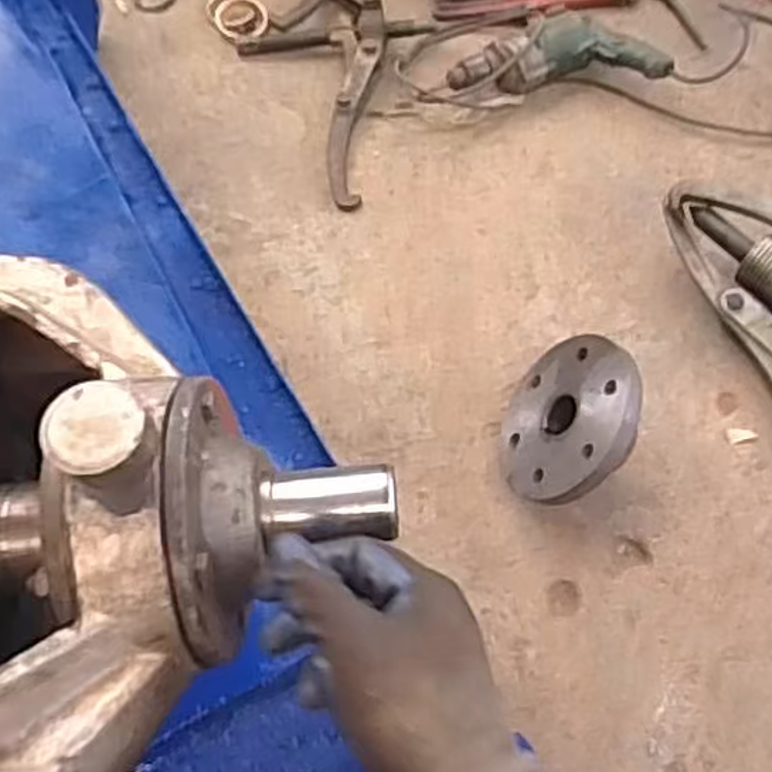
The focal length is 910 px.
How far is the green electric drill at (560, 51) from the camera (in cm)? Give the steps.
Edges: (445, 82), (670, 56)
Real span ≈ 31.5 cm
Span in the image = √((670 − 445)² + (82 − 56)²) = 226 px
Distance = focal length × real span / span in the image = 910 × 31.5 / 226 = 126.8 cm
